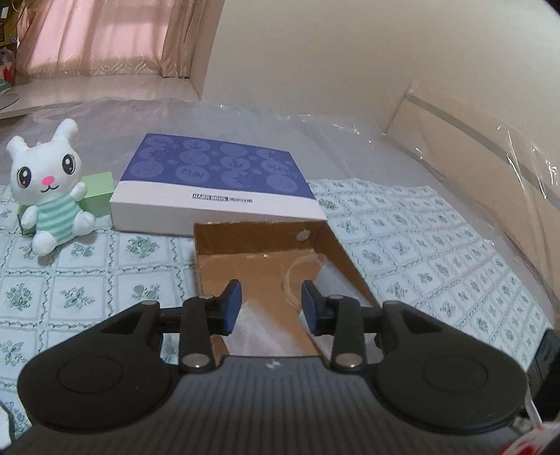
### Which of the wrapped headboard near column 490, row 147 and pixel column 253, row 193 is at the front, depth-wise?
pixel column 253, row 193

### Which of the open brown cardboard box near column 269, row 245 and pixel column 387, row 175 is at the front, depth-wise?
the open brown cardboard box near column 269, row 245

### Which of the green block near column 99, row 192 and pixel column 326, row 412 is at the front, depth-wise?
pixel column 326, row 412

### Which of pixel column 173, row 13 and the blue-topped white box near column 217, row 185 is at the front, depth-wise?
the blue-topped white box near column 217, row 185

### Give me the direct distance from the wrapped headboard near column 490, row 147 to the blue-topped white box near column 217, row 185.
approx. 139.4 cm

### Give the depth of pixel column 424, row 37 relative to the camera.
approx. 118.1 cm

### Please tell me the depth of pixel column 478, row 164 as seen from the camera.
approx. 105.4 cm

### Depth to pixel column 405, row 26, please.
approx. 110.1 cm

